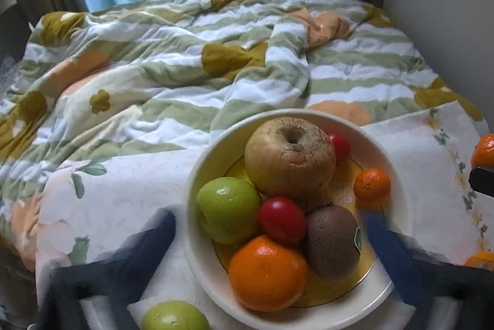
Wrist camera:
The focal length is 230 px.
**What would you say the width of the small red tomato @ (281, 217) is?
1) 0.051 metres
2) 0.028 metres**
2

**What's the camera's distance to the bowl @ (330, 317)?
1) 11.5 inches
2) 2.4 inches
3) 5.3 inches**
3

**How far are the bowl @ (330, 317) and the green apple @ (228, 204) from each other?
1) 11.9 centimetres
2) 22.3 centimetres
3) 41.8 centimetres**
1

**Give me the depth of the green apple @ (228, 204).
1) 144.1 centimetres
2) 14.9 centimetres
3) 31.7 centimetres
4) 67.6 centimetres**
2

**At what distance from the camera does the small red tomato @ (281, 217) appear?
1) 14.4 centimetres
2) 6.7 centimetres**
1

